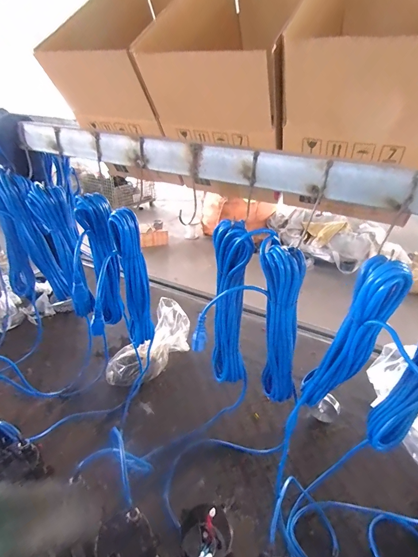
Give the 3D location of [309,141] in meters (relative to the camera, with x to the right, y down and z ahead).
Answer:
(0.152, -0.204, 0.450)

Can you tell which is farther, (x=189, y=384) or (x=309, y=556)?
(x=189, y=384)

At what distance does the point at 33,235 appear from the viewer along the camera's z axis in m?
0.870

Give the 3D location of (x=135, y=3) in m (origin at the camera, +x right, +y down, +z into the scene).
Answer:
(-0.166, -0.624, 0.708)

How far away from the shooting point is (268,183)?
0.475 meters

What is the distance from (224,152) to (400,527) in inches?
35.92

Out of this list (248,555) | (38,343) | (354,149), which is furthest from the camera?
(38,343)

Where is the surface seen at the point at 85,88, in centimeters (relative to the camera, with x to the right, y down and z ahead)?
(-25.4, -39.1, 63.8)

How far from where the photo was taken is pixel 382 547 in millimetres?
650

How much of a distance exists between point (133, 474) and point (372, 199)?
31.49 inches

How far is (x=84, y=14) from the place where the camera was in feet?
2.041

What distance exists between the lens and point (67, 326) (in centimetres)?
141.1

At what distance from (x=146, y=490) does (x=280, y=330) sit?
55.4 cm

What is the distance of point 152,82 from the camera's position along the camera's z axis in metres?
0.477

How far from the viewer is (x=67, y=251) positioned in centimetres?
83.3

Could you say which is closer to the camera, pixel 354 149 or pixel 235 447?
pixel 354 149

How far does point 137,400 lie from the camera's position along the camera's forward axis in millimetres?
961

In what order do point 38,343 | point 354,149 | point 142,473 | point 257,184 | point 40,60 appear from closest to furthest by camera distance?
point 354,149 → point 257,184 → point 40,60 → point 142,473 → point 38,343

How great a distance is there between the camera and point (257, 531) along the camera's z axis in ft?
2.172

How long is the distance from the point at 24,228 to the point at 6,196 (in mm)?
111

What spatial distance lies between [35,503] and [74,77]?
2.785 ft

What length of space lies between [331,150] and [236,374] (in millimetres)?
440
